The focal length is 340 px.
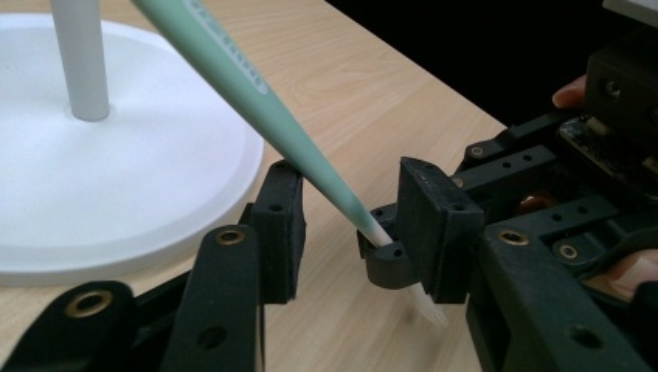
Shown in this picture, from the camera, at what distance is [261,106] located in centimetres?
7.1

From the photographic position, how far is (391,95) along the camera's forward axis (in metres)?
0.38

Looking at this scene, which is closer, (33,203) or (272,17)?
(33,203)

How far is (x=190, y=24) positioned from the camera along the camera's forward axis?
5.6 cm

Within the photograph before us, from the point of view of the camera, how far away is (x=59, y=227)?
0.15 m

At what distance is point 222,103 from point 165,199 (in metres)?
0.10

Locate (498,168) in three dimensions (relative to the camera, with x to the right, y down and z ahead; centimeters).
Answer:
(8.1, -0.9, 16.0)

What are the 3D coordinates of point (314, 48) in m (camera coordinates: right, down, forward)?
(-0.017, -0.156, 0.382)

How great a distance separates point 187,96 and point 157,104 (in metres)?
0.02

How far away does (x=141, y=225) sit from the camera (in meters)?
0.17

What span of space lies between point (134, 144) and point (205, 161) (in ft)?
0.13

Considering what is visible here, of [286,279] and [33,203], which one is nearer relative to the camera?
[286,279]

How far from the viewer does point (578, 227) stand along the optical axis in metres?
0.13

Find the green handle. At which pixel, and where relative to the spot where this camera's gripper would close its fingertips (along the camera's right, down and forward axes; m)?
(233, 68), offset (-0.028, -0.024, -0.048)

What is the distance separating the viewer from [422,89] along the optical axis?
0.42 metres

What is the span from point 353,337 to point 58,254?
0.14 m

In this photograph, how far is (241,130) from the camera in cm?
23.6

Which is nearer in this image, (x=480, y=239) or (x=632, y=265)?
(x=480, y=239)
